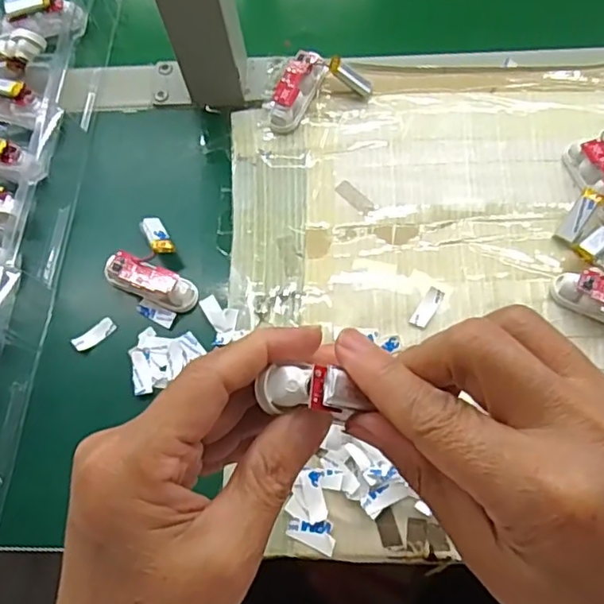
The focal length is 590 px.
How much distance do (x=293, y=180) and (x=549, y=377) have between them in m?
0.261

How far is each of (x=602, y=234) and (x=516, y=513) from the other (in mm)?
253

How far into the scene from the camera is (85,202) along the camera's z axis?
15.92 inches

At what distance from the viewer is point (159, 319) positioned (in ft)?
1.203

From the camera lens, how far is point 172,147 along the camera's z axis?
420mm

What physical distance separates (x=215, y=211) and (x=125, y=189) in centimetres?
6.7

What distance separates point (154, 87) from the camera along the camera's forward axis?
43.3 cm

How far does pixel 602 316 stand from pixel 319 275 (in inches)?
6.68

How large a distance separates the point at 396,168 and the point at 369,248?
0.063 meters

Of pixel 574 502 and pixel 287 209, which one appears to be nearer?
pixel 574 502

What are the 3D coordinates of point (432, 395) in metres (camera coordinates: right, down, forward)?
(0.042, 0.030, 0.187)

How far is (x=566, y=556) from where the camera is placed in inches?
6.28

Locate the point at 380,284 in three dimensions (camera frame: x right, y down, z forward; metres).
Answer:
(0.049, -0.011, 0.366)

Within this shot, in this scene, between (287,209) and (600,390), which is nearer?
(600,390)

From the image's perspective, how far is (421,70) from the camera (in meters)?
0.427

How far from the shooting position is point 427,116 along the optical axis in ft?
1.349

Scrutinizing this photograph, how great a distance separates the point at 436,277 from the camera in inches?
14.33

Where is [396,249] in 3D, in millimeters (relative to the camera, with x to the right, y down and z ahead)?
(60, -34, 375)

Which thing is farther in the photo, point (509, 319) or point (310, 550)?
point (310, 550)

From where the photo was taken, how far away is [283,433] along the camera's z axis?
205mm

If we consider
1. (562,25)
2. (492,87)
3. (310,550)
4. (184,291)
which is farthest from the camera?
(562,25)

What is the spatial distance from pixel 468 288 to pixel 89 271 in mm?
242

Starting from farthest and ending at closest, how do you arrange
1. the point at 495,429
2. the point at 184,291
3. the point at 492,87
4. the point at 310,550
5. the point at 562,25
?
the point at 562,25 → the point at 492,87 → the point at 184,291 → the point at 310,550 → the point at 495,429
